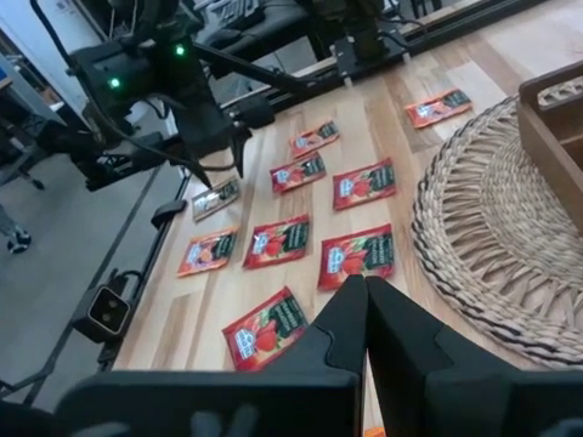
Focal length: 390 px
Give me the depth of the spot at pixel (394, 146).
0.493 meters

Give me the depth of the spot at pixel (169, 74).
0.467 meters

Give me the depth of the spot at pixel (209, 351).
0.382 meters

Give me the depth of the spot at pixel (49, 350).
2.071 meters

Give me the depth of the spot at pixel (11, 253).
3.313 meters

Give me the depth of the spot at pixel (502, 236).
0.318 meters

